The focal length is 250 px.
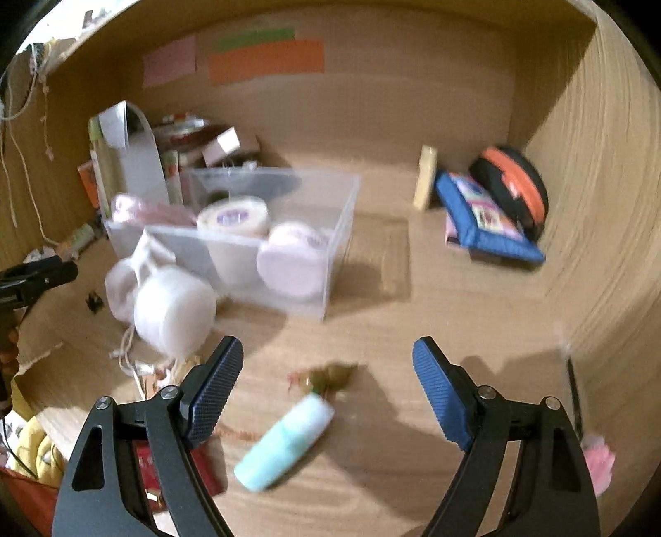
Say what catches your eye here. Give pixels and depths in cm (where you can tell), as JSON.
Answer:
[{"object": "clear plastic box", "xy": [335, 264]}, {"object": "small gold trinket", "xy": [326, 378], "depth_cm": 15.7}, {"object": "mint-green tube", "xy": [285, 446], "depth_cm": 11.7}, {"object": "blue pouch", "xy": [483, 215], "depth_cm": 24.5}, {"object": "white round tub", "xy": [234, 217], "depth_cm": 21.3}, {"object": "pink round case", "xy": [291, 264], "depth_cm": 17.4}]

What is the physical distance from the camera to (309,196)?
31.2 cm

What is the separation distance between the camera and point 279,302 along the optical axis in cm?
20.9

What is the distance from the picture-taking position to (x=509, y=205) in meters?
0.24

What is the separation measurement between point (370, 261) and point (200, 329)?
0.18 meters

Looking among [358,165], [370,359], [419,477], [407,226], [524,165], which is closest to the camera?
[419,477]

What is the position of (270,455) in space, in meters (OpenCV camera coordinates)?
(-0.031, 0.100, 0.113)

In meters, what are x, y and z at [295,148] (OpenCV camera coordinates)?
(-0.054, -0.216, 0.396)

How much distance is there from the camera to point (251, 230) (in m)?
0.20

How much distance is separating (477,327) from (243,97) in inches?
18.61

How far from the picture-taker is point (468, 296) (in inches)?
9.14

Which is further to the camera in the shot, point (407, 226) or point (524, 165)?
point (407, 226)

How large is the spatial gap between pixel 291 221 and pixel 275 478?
308mm

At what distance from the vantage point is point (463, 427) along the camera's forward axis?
58mm

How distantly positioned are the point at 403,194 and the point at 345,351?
32.5cm

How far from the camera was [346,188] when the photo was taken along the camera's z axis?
0.951 feet

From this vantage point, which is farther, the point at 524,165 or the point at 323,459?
the point at 524,165

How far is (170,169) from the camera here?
0.33 meters
